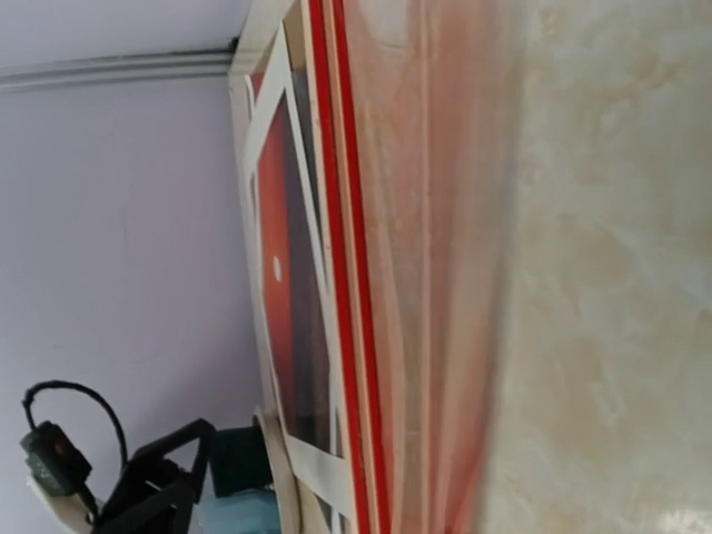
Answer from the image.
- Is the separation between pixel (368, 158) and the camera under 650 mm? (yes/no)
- Yes.
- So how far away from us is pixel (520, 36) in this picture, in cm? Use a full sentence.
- The camera sees pixel (520, 36) at a depth of 17.4 cm.
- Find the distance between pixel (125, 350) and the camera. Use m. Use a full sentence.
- The depth of pixel (125, 350) is 0.820 m.
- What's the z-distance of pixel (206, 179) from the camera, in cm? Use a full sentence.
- In camera coordinates, pixel (206, 179) has a depth of 85.7 cm.
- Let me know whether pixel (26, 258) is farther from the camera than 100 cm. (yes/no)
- No.
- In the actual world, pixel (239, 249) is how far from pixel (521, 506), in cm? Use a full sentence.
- Measured in 3D, the distance from pixel (239, 249) to pixel (521, 506) is 72.3 cm.
